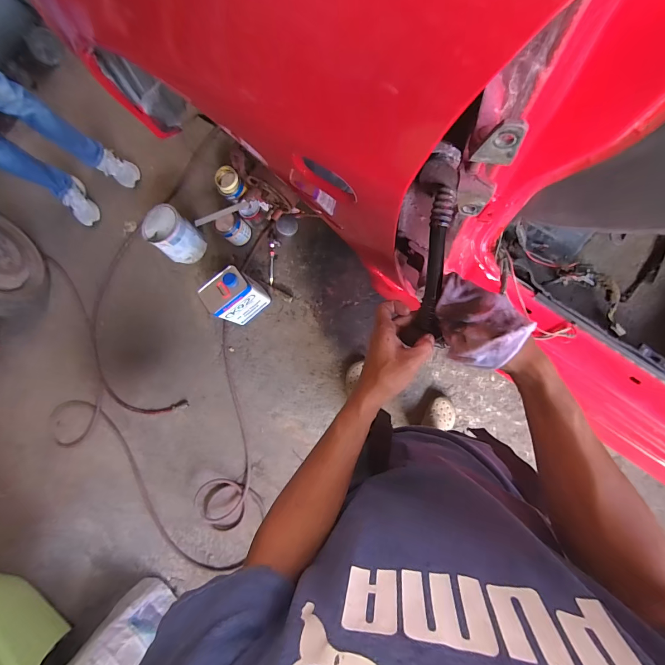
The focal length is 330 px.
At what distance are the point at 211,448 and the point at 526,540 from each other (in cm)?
140.7

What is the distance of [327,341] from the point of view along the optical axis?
1365mm

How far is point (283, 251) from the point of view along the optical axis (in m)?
1.411

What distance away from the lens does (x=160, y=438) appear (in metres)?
1.413

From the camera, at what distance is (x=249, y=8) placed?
1.056m

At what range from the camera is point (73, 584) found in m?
1.377

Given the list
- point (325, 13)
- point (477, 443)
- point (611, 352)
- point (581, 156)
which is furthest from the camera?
point (325, 13)

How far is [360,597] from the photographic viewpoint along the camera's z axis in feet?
0.723

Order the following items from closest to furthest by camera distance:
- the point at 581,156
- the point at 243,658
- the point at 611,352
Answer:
the point at 243,658 → the point at 581,156 → the point at 611,352

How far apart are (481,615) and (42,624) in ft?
4.845

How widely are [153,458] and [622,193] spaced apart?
1.668 meters

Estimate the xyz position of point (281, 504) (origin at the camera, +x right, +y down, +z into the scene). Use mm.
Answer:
(-54, 181, 346)

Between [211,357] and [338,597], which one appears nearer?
[338,597]

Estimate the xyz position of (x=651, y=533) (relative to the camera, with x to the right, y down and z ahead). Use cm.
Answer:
(25.4, 16.0, 26.2)

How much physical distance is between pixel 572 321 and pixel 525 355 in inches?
15.66

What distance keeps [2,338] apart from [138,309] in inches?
25.26

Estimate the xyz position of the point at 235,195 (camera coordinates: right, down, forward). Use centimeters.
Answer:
(-41.3, -58.1, 139.3)

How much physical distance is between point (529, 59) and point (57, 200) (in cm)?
212.1

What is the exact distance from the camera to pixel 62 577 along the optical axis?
138.4 centimetres

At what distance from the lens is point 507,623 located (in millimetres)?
201

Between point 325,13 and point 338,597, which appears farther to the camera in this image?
point 325,13

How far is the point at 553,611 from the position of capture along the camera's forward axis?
210 mm

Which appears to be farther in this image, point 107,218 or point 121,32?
point 107,218
